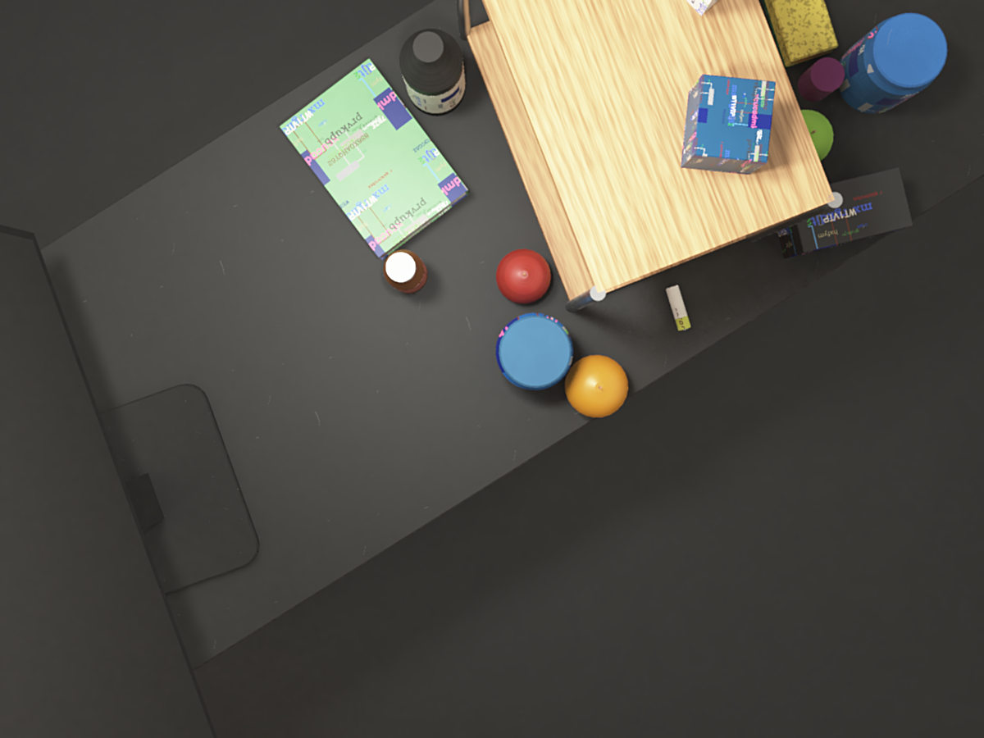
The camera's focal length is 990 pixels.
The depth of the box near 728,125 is 78.7 centimeters.
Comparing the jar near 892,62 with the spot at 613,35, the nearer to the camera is the spot at 613,35.
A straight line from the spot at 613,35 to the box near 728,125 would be 13.5 centimeters long.
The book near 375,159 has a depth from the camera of 109.3 centimeters.
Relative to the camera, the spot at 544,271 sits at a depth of 108.1 centimeters.
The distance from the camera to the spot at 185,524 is 112.5 centimeters.
